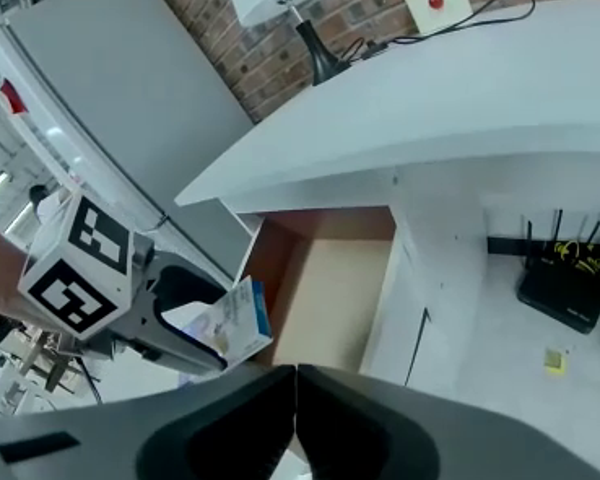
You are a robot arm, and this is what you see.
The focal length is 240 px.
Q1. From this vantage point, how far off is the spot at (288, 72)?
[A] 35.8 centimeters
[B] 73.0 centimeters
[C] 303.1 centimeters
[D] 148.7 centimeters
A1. B

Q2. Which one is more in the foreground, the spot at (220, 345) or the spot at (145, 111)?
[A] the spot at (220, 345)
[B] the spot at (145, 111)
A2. A

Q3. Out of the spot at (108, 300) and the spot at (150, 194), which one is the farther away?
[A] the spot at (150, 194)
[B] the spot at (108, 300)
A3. A

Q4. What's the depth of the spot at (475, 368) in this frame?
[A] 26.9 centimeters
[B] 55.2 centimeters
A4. B

